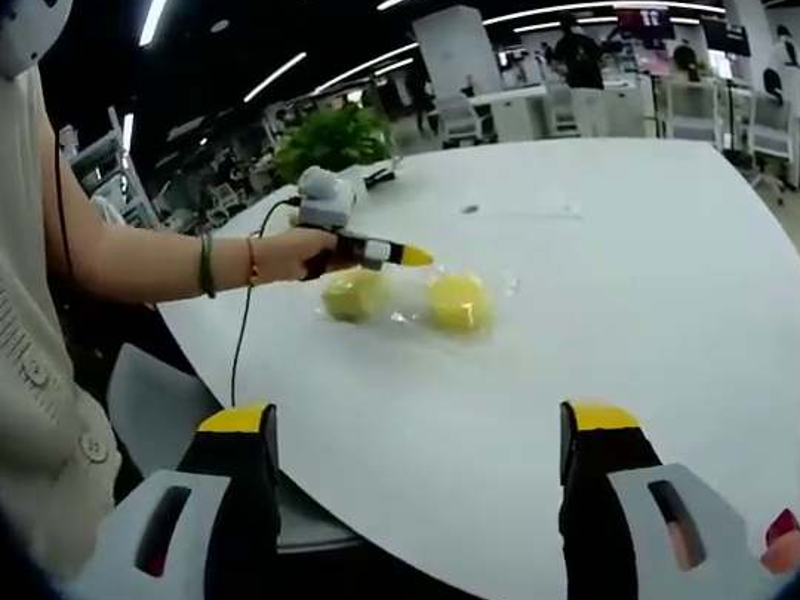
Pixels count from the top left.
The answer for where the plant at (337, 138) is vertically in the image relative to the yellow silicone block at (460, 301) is up.
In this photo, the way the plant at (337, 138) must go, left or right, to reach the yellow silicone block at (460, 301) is right.
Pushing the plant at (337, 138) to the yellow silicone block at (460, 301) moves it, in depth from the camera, closer
